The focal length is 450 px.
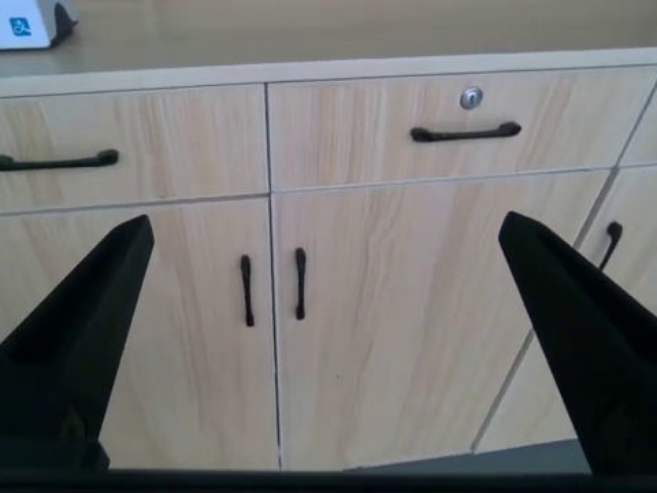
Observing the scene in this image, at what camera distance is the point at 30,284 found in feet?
1.807

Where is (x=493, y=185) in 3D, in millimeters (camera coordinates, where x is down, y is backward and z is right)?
(-83, -626, 223)

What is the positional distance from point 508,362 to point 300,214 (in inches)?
24.28

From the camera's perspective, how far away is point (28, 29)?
1.447ft

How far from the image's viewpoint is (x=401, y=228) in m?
0.642

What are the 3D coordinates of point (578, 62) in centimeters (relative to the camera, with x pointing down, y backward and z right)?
(-20.8, -52.3, 28.0)

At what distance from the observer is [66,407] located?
7.1 cm

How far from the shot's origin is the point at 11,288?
548 mm

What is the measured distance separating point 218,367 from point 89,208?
364 millimetres

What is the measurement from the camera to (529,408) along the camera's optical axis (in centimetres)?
108.0

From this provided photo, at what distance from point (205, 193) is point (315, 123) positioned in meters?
0.152

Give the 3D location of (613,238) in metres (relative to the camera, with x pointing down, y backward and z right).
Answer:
(-0.012, -0.734, 0.445)

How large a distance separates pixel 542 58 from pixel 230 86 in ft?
1.128

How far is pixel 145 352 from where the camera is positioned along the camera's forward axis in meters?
0.684

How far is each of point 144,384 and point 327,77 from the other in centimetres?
58.1

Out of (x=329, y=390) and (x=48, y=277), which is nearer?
(x=48, y=277)

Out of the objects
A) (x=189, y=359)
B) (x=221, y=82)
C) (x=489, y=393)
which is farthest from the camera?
(x=489, y=393)

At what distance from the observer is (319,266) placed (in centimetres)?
64.5

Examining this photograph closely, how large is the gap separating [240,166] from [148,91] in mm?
126

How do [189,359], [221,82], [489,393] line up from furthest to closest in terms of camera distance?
[489,393]
[189,359]
[221,82]

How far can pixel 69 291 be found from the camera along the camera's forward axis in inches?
3.39

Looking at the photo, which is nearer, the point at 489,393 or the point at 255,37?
the point at 255,37
